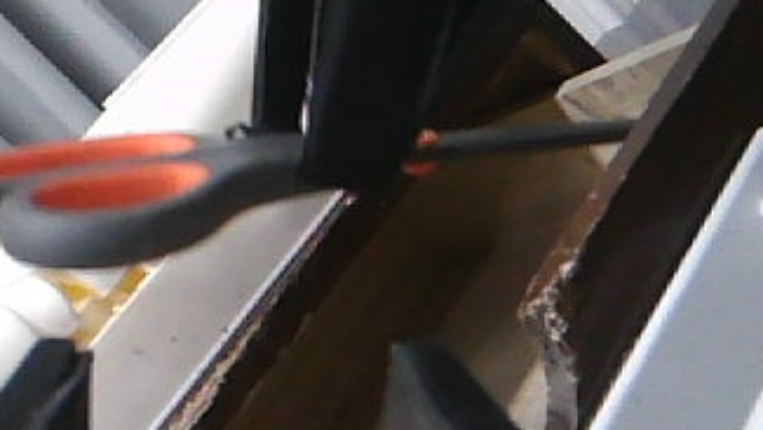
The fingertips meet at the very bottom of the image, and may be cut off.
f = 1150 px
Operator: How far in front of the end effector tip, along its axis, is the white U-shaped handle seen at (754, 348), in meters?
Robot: 0.100 meters.
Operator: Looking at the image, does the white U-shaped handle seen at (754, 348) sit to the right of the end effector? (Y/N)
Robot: Y.
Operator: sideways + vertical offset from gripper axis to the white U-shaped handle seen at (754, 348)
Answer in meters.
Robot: 0.105 meters right and 0.057 meters down.
